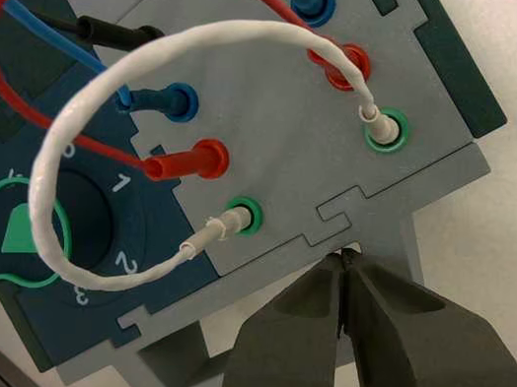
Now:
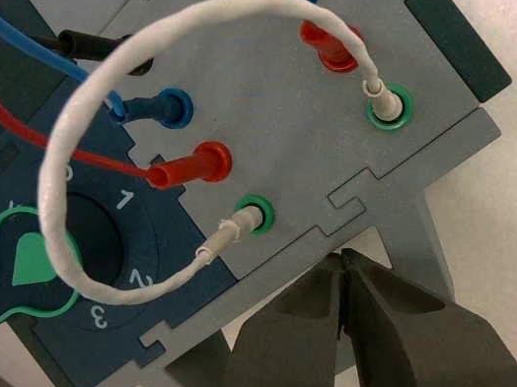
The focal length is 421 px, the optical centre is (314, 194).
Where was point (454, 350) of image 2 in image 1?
on the gripper
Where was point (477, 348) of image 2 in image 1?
on the gripper
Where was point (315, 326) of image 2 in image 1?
on the gripper
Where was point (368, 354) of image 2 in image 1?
on the gripper
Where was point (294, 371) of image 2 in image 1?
on the gripper
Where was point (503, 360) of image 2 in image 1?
on the gripper
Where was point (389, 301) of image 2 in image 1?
on the gripper
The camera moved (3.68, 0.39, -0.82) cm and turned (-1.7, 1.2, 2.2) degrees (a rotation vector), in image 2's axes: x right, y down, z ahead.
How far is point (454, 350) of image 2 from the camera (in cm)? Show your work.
In image 1: it moves with the camera, so can't triangulate
Estimated depth: about 7.4 cm
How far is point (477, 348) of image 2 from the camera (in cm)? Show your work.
In image 1: it moves with the camera, so can't triangulate
Estimated depth: about 7.5 cm
